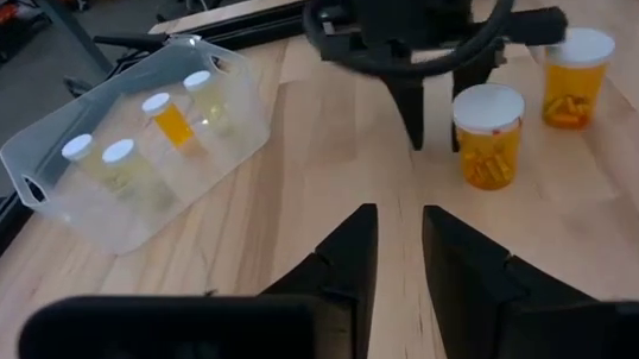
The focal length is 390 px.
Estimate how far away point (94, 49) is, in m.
2.540
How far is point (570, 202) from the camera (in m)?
0.266
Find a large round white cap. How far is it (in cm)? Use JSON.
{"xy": [121, 150], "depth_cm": 31.0}
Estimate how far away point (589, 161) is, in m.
0.287
